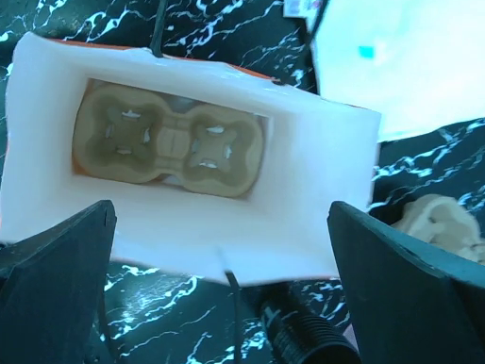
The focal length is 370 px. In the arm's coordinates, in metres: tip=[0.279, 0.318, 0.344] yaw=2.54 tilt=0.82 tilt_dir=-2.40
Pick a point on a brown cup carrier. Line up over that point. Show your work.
Brown cup carrier: at (166, 139)
Going straight down, the gripper lands at: (165, 154)
Gap right in the image: about 0.002 m
Gap up in the image: about 0.018 m
Image right, in the arm's axes = (cos(yaw), sin(yaw)) = (cos(2.54), sin(2.54)) = (-0.824, 0.566)
Image up, in the arm's axes = (-sin(yaw), cos(yaw)) = (-0.566, -0.824)
Move = gap right * image right + gap up * image up = 0.002 * (-0.824, 0.566) + 0.018 * (-0.566, -0.824) = (-0.012, -0.014) m
Goal = tip + move = (0.279, 0.318) + (-0.012, -0.014) = (0.267, 0.304) m
Distance to move = sqrt((-0.012)^2 + (-0.014)^2) = 0.018 m
Lined up before moving (within 0.02 m)? 0.018 < 0.02, so yes
